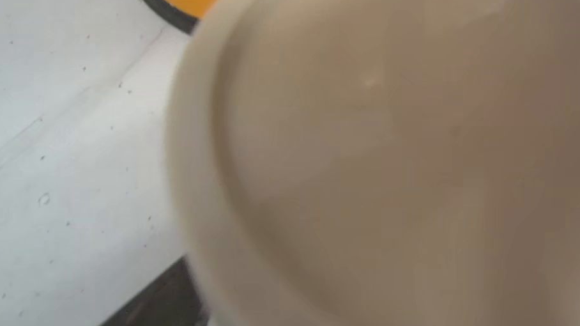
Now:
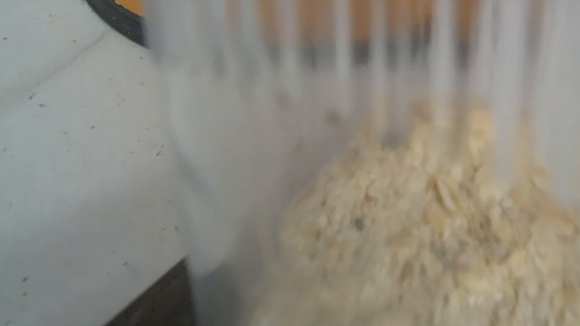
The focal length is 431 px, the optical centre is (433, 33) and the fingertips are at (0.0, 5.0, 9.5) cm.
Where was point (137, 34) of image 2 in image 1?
[189, 29]
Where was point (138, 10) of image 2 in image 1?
[189, 10]
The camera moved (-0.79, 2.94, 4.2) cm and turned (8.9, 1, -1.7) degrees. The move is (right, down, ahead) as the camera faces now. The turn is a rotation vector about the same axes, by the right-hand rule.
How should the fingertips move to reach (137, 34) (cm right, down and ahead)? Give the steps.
In image 1: (189, 29)
Lens distortion: small
Corrected for the turn = (189, 29) rotated by (-8.9, -1, 1.7) degrees = (176, 89)
Shift in y = 89 − 34 = 55 px
Pixels from centre = 89 − 33 = 56 px
Depth = (focal length × move down − pixels from centre × move ahead) / shift = (431 × 2.94 − 56 × 4.2) / 55 = (1267.14 − 235.2) / 55 = 1031.94 / 55 = 18.8 cm
Right of the camera = (x − centre x) × depth / focal length = (137 − 433) × 18.8 / 431 = -12.9 cm
Down from the camera = (y − centre y) × depth / focal length = (34 − 33) × 18.8 / 431 = 0.0 cm
From the fingertips = (right, down, depth) − fingertips = (-12.9, 0.0, 18.8) − (0.0, 5.0, 9.5) = (-12.9, -5.0, 9.3) cm
Between the fingers? no
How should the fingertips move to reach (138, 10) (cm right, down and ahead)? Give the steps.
In image 1: (189, 10)
Lens distortion: small
Corrected for the turn = (189, 10) rotated by (-8.9, -1, 1.7) degrees = (178, 70)
Shift in y = 70 − 10 = 60 px
Pixels from centre = 70 − 33 = 37 px
Depth = (focal length × move down − pixels from centre × move ahead) / shift = (431 × 2.94 − 37 × 4.2) / 60 = (1267.14 − 155.4) / 60 = 1111.74 / 60 = 18.5 cm
Right of the camera = (x − centre x) × depth / focal length = (138 − 433) × 18.5 / 431 = -12.7 cm
Down from the camera = (y − centre y) × depth / focal length = (10 − 33) × 18.5 / 431 = -1.0 cm
From the fingertips = (right, down, depth) − fingertips = (-12.7, -1.0, 18.5) − (0.0, 5.0, 9.5) = (-12.7, -6.0, 9.0) cm
Between the fingers? no
